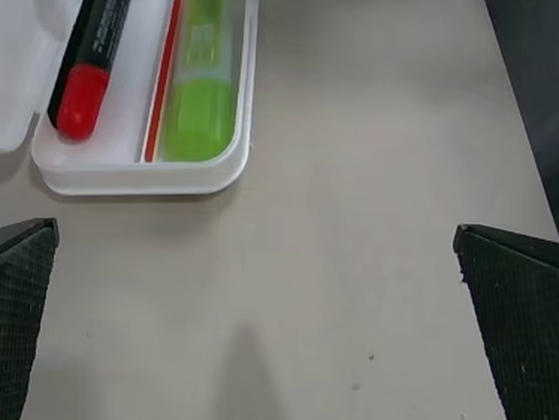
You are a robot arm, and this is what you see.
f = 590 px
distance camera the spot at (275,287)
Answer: About 192 mm
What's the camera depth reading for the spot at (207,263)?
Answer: About 200 mm
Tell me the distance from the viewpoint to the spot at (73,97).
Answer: About 217 mm
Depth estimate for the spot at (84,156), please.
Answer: About 226 mm
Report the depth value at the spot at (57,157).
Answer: About 223 mm
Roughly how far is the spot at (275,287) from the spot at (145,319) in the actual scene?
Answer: About 43 mm
